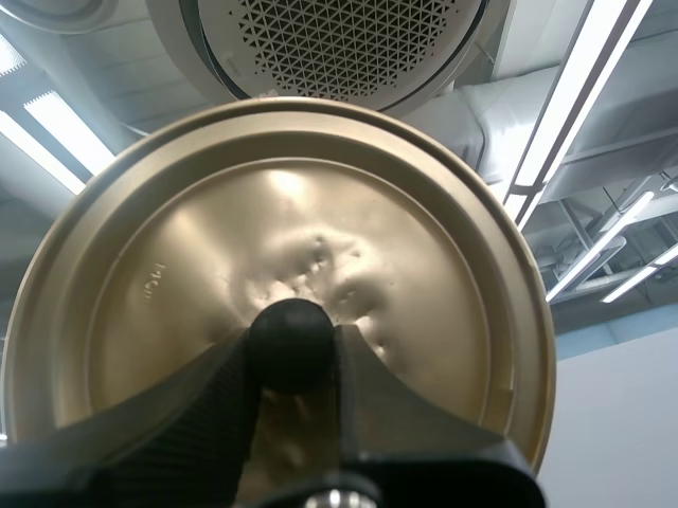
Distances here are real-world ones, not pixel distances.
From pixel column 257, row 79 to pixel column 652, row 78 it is 2.04 meters.
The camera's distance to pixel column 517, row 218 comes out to 2.38 meters.
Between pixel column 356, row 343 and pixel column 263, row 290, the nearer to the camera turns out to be pixel column 356, row 343.
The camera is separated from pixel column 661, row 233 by 4.52 meters.
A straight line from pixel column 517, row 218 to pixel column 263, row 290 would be 2.47 meters long.
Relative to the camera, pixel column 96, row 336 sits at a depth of 0.13 meters.
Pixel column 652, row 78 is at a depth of 2.07 meters.
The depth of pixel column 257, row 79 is 1.21 meters.
